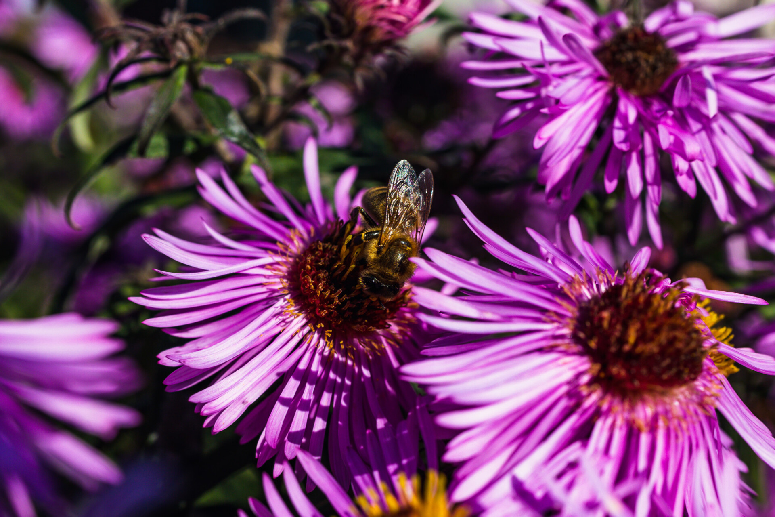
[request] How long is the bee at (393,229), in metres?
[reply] About 0.014 m, I think.
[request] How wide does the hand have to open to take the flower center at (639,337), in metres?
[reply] About 0.012 m.
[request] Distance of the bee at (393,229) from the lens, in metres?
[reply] Depth: 0.078 m.
